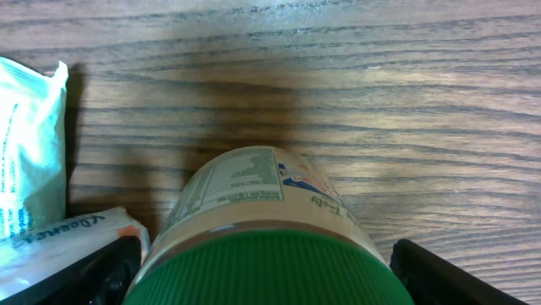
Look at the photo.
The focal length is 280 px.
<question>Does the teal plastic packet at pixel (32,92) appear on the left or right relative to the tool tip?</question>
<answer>Left</answer>
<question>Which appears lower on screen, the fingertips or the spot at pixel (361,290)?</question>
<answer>The spot at pixel (361,290)</answer>
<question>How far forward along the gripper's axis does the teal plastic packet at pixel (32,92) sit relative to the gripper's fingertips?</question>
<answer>13 mm</answer>
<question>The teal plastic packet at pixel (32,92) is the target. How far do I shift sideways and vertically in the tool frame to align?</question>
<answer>74 mm to the left, then 52 mm up</answer>
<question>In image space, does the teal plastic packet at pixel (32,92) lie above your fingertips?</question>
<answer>Yes</answer>
